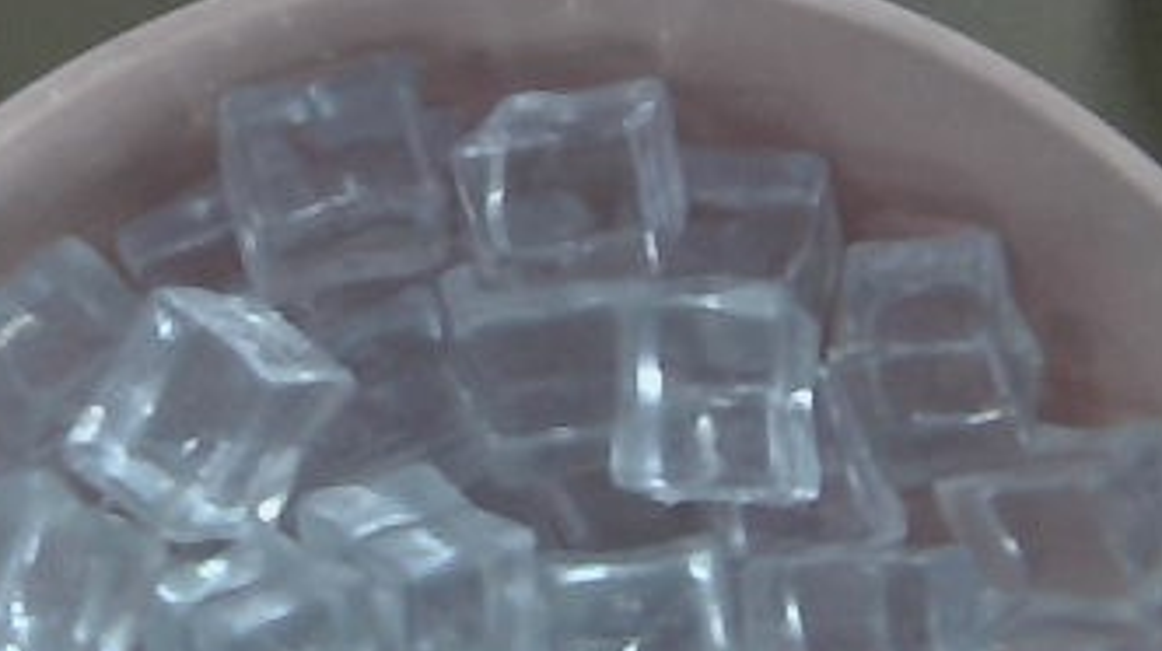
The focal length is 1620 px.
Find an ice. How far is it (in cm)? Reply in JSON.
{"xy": [208, 400], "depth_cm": 19.0}
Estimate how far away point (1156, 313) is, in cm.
18.6
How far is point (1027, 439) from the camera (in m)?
0.20
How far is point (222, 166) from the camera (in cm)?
19.9
